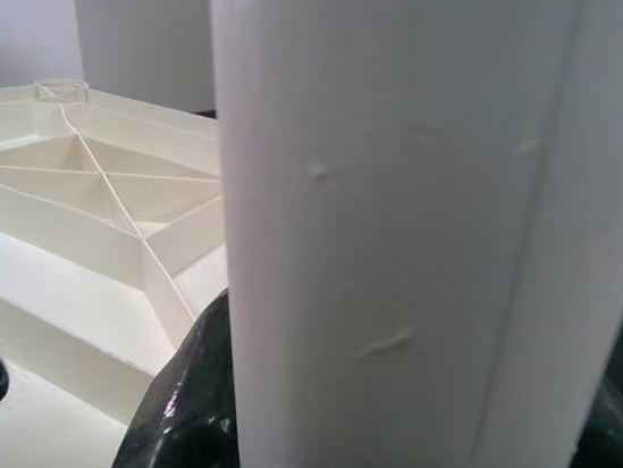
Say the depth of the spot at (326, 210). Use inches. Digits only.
2.0
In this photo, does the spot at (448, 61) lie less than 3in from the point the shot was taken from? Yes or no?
yes
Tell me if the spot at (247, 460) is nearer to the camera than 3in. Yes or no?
yes
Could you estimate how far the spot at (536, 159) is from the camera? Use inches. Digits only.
1.8
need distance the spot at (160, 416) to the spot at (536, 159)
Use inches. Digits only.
2.1
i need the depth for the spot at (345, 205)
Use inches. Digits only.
1.9
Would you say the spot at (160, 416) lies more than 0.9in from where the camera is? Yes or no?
yes
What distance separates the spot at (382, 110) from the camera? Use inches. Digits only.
1.8
